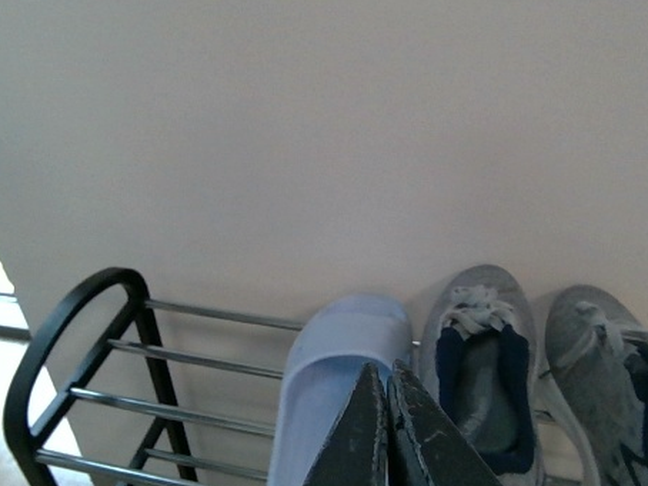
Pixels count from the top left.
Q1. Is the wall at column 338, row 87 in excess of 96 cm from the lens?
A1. No

